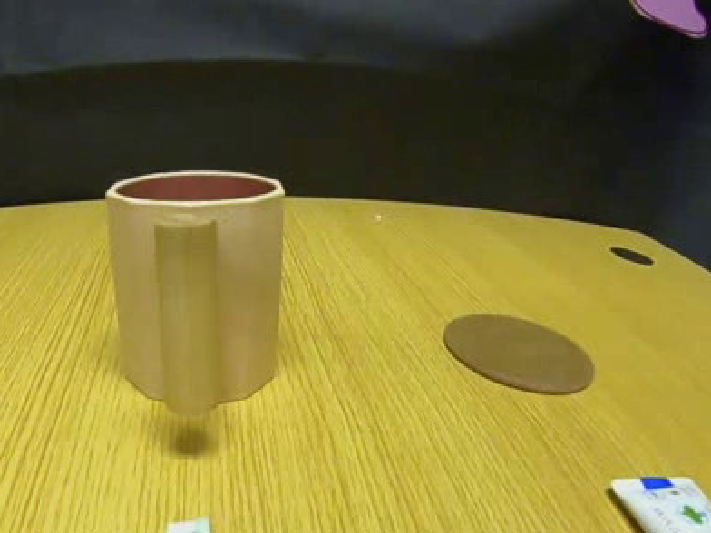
I'd like to know which is nearer the camera: the beige cup located at (194, 287) or pixel (173, 135).
beige cup located at (194, 287)
Distance from camera: which is greater, pixel (608, 301) or the brown round coaster located at (517, 354)?
pixel (608, 301)
What's the depth of pixel (595, 468) in this frame? Answer in inches. Digits only.
8.8
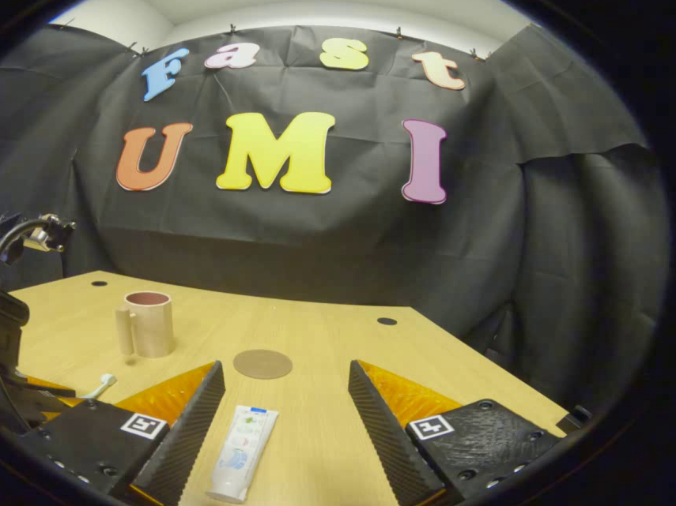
I'd like to know which is nearer the camera: pixel (415, 276) or the coaster located at (262, 363).
coaster located at (262, 363)
Distance from camera: which is greater, pixel (253, 67) or pixel (234, 420)?
pixel (253, 67)
What's the depth of pixel (173, 91) in this frame? Answer in inches. Digits only.
28.1
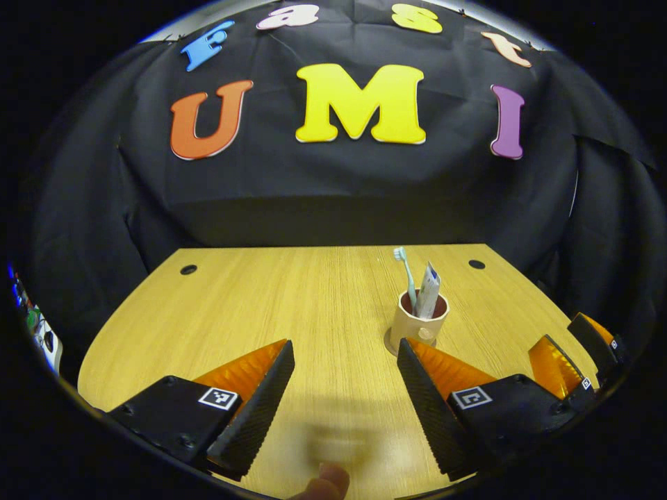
I'd like to know which is nearer the camera: pixel (440, 367) or the wooden desk located at (268, 305).
pixel (440, 367)
What's the depth of pixel (335, 269) in this frame? Answer in inches. Digits only.
20.5
